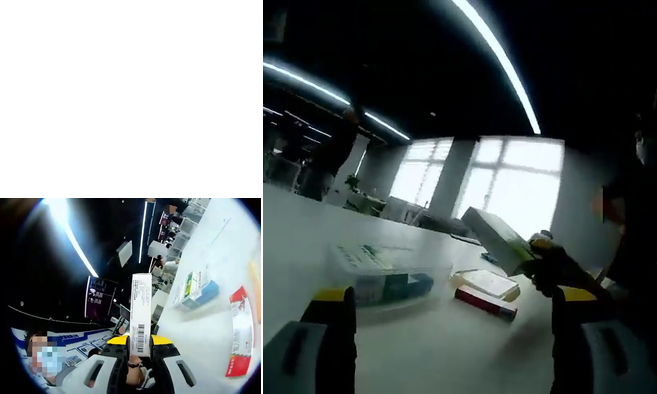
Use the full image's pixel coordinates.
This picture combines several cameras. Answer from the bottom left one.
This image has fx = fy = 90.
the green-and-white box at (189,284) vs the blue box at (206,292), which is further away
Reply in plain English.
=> That would be the green-and-white box.
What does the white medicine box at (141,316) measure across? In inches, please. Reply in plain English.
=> I'd put it at 1.1 in.
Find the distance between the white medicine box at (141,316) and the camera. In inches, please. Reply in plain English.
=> 4.4 in or so.
